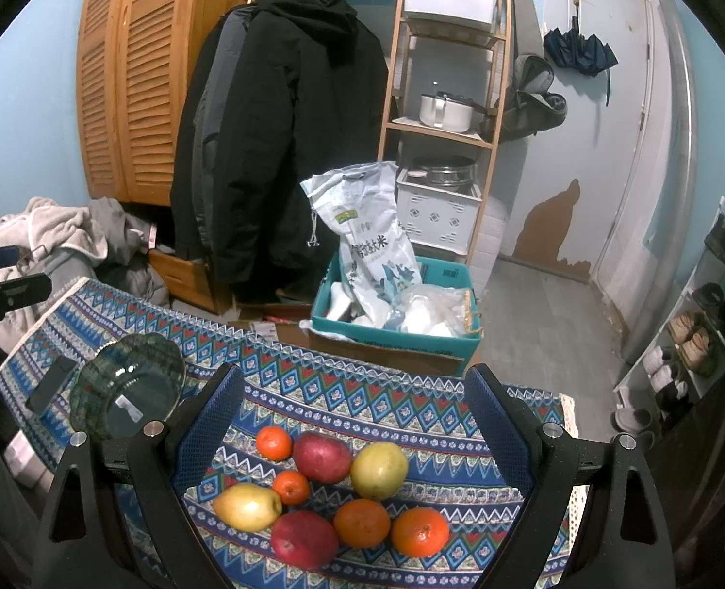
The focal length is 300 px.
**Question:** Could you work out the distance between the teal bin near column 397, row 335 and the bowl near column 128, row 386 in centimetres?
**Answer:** 52.0

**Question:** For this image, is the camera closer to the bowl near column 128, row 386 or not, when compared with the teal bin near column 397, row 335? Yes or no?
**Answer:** yes

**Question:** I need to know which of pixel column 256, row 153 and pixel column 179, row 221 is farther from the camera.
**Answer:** pixel column 179, row 221

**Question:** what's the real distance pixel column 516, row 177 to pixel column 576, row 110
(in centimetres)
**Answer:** 72.7

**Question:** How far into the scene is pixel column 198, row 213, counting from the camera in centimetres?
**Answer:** 66.5

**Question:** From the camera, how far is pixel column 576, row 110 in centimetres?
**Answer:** 99.8

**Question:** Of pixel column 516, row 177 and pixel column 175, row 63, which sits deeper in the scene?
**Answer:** pixel column 516, row 177

